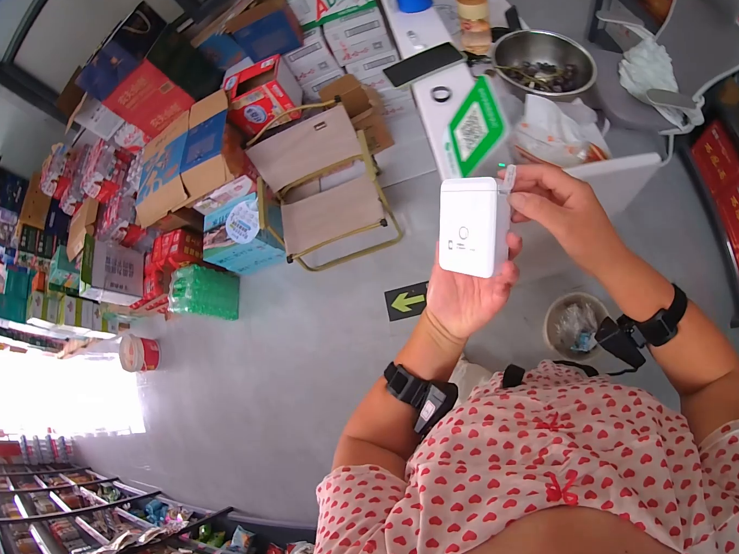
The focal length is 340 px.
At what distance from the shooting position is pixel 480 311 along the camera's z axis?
1.156ft

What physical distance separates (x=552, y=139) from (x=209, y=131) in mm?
1126

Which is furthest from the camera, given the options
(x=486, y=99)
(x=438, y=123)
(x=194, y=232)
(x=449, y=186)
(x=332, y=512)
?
(x=194, y=232)

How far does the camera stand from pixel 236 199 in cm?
136.4

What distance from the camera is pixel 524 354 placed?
1.109 meters

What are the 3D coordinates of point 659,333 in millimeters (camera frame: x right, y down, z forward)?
(282, 54, 233)

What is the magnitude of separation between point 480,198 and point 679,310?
0.235 m

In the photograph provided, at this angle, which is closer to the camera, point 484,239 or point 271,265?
point 484,239

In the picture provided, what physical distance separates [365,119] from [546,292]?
1040 mm

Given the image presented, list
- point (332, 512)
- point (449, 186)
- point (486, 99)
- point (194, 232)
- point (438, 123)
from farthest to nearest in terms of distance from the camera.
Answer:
1. point (194, 232)
2. point (438, 123)
3. point (486, 99)
4. point (449, 186)
5. point (332, 512)

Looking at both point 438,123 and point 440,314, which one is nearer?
point 440,314

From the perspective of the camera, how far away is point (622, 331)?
0.266 meters

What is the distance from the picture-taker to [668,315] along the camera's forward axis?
224 millimetres

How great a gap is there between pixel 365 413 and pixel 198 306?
4.350 feet

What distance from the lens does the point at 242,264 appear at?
153.1 centimetres

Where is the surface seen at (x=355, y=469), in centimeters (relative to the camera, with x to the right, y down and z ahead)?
(-2.2, 20.3, 31.5)

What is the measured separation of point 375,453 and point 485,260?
0.251 meters

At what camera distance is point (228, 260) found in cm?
146.3

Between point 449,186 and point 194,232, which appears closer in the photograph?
point 449,186

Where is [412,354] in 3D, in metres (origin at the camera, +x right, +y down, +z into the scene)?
(0.050, 0.092, 0.390)

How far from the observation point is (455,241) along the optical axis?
1.088 ft

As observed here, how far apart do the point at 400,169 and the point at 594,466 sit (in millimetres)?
1423

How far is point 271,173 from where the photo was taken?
133.7 centimetres
